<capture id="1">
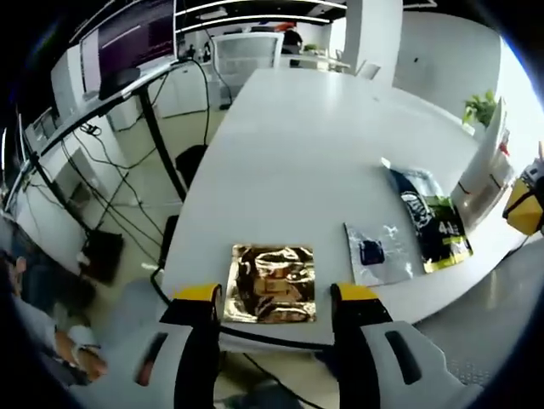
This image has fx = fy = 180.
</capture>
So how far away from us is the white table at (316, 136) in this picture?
254 millimetres

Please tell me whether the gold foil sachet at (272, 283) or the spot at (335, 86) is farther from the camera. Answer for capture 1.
The spot at (335, 86)

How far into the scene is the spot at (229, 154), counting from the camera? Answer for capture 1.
224 millimetres

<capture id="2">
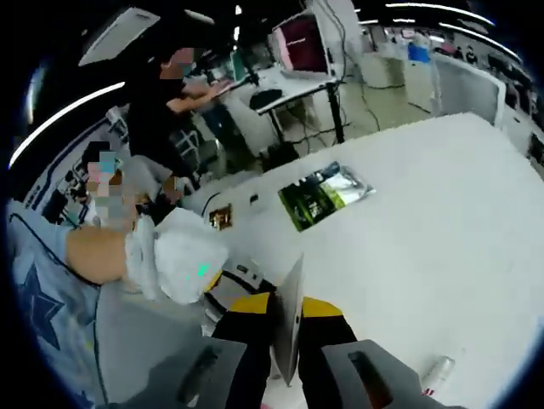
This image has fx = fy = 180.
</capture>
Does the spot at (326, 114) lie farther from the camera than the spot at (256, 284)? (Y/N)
Y

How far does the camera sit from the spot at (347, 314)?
197 millimetres

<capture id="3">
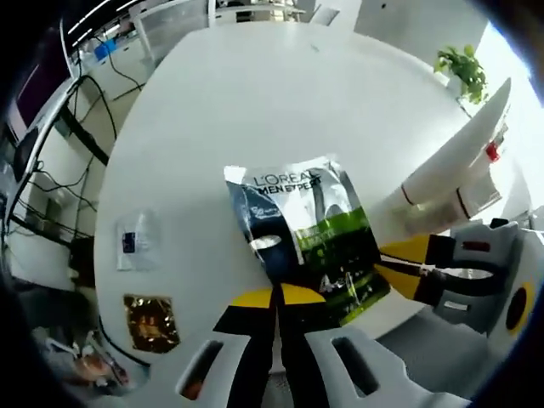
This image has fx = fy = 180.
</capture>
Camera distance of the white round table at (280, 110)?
218 millimetres

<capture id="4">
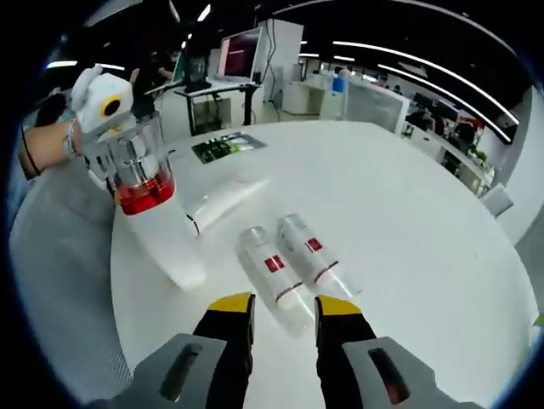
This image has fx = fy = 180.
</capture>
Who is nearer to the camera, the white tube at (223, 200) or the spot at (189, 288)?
The spot at (189, 288)

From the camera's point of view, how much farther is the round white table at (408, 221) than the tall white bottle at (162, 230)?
184 millimetres

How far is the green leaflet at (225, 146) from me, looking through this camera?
389 millimetres

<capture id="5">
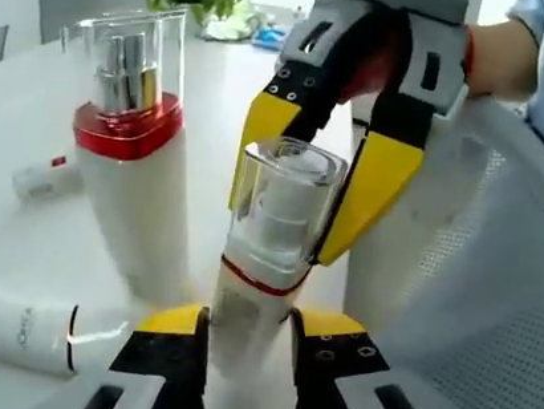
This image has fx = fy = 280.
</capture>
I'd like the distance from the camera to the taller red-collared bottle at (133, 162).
86 millimetres

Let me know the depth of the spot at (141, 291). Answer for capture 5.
144 millimetres

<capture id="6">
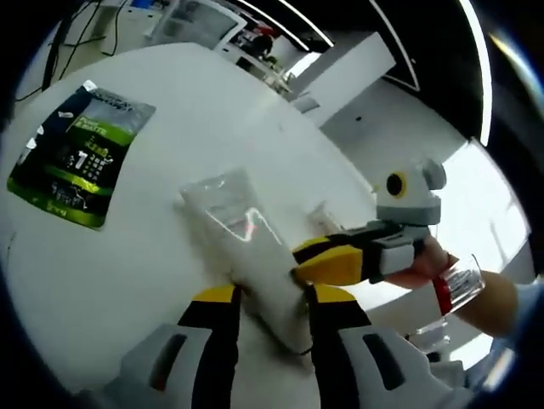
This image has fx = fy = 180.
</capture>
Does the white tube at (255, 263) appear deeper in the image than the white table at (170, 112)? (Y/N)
N

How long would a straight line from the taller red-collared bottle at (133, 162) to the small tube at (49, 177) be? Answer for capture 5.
184 millimetres

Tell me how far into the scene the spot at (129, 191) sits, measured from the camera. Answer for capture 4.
73 millimetres

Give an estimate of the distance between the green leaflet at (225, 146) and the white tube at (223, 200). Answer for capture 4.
217 millimetres

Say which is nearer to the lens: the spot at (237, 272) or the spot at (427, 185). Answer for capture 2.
The spot at (237, 272)

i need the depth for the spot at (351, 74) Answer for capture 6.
2132 millimetres

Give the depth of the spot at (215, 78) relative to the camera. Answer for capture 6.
364 millimetres

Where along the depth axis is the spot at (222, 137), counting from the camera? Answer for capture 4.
431 millimetres

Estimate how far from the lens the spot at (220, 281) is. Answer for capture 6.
117 millimetres

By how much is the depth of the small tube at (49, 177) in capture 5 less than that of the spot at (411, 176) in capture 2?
97 millimetres

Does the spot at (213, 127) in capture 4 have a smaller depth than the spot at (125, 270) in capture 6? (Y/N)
N

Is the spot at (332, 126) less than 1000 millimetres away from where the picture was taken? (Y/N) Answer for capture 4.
Y

